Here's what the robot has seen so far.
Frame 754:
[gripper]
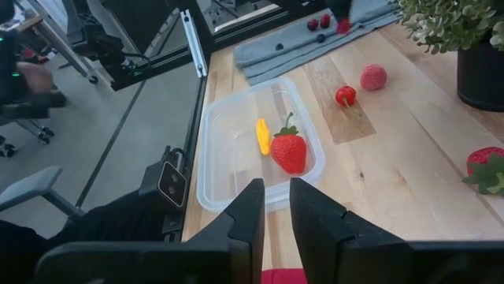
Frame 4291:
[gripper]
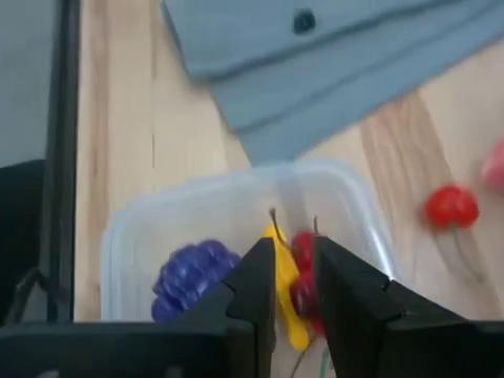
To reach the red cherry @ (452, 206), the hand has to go right.
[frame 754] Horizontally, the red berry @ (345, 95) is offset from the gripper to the right.
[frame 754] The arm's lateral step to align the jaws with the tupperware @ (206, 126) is 67 mm to the left.
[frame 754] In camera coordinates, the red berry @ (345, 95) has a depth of 319 mm.
